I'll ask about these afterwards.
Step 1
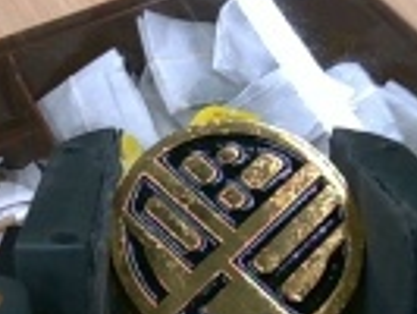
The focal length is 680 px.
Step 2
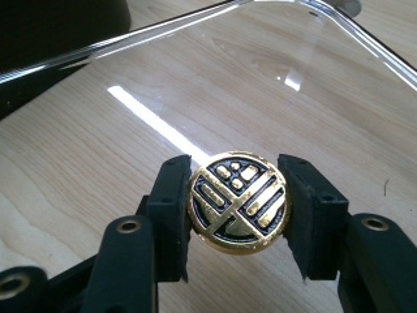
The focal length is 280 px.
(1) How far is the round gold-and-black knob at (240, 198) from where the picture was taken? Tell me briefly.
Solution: I'd say 0.081 meters.
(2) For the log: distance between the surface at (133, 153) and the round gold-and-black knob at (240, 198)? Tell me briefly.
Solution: Just about 0.104 meters.
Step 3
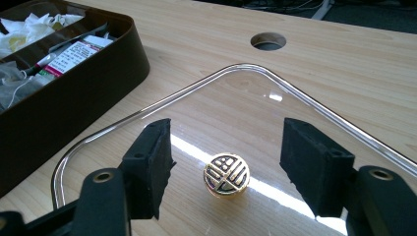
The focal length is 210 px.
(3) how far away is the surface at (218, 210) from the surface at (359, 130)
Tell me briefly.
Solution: approx 0.145 meters
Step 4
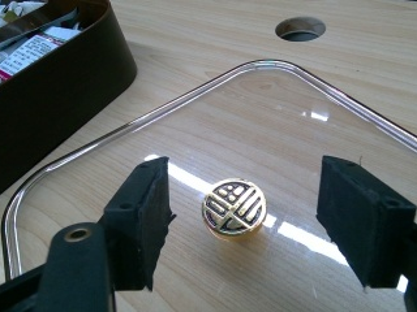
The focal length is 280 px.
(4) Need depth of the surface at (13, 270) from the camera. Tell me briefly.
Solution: The surface at (13, 270) sits about 0.173 meters away.
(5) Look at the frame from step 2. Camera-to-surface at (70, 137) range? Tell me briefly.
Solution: Its depth is about 0.176 meters.
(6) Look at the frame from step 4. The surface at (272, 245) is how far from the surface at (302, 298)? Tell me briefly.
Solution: Somewhere around 0.030 meters.
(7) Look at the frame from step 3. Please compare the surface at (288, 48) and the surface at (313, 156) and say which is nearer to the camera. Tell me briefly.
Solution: The surface at (313, 156) sits closer.
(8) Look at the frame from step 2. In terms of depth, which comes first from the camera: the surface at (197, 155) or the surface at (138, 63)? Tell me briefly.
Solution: The surface at (197, 155) is nearer the lens.
